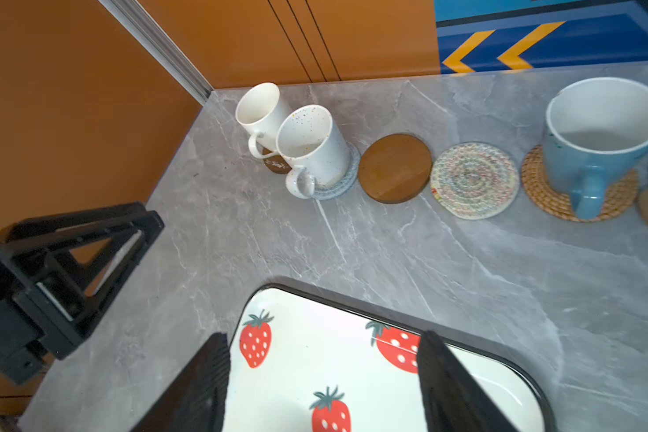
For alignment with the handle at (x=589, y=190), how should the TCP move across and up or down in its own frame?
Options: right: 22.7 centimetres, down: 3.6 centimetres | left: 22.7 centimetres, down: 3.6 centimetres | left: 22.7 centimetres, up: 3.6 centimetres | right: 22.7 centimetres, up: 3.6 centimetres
right: 22.7 centimetres, down: 3.6 centimetres
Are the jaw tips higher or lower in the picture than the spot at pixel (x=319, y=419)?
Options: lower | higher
higher
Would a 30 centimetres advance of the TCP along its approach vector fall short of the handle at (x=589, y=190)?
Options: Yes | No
No
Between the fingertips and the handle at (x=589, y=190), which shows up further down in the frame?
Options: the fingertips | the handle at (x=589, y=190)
the fingertips
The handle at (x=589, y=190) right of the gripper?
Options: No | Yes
Yes
